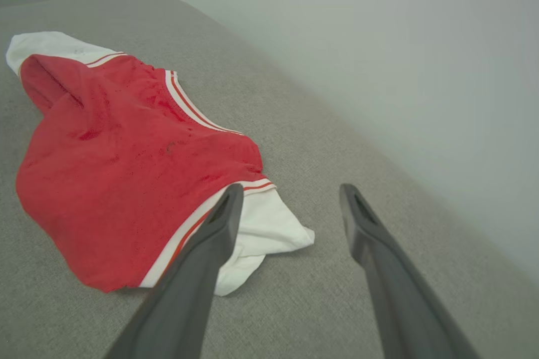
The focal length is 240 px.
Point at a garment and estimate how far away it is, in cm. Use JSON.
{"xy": [120, 170], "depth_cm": 20.0}
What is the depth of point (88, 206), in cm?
18.3
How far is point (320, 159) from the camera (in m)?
0.334
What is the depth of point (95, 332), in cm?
17.5
